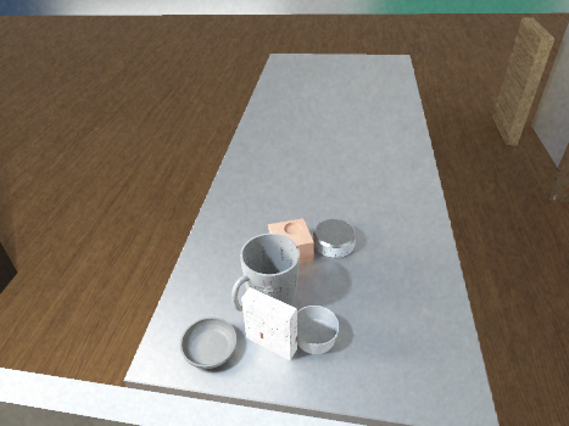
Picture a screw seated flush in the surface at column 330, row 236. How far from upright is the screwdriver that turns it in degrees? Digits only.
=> 0
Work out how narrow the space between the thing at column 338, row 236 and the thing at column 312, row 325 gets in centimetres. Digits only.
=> 14.5
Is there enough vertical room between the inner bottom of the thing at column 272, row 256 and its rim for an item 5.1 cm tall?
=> Yes
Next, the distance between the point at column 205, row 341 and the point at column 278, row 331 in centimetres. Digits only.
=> 13.8
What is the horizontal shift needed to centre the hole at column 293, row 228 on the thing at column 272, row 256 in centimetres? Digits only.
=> 14.4
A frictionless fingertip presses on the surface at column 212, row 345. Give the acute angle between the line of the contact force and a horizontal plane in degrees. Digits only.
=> 90
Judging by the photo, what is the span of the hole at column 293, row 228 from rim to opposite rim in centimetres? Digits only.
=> 3.6
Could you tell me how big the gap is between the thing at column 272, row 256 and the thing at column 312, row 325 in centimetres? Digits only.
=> 2.2
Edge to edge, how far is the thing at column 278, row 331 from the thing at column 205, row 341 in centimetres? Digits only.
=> 1.7
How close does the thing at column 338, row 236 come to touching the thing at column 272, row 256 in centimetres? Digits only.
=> 10.4
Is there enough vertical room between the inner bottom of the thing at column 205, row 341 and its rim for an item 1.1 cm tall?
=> Yes
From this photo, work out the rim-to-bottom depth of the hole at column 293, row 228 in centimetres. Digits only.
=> 0.8
